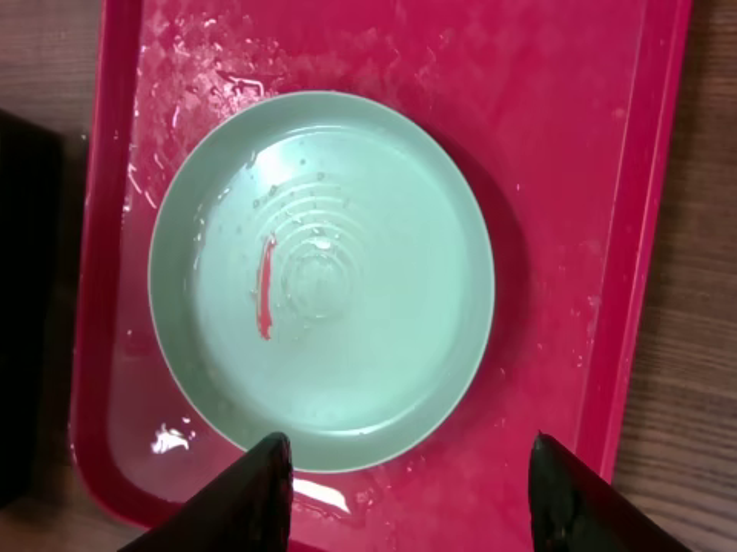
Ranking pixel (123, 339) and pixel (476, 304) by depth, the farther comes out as pixel (123, 339).
